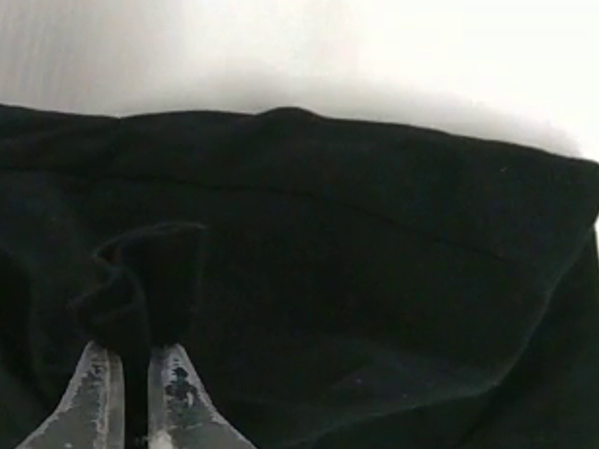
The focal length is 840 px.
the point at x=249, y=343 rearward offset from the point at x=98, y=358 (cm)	15.4
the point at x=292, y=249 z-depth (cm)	28.9
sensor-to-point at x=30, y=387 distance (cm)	26.2
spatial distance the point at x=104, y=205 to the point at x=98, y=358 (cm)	15.9
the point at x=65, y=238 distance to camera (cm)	26.9
